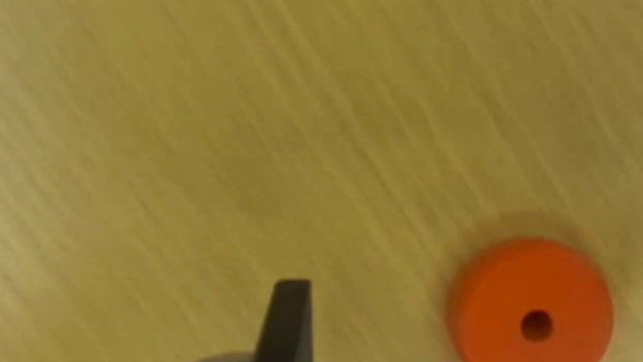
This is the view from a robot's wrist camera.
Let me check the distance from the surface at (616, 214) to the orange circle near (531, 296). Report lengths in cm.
2.8
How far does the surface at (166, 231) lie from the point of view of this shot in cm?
17.4
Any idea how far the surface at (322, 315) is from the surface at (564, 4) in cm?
8.9
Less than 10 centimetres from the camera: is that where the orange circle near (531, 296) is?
No.
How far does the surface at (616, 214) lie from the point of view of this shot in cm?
17.1
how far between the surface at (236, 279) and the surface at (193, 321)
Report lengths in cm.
1.4
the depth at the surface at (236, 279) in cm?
17.6
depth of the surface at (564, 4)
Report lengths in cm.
16.3
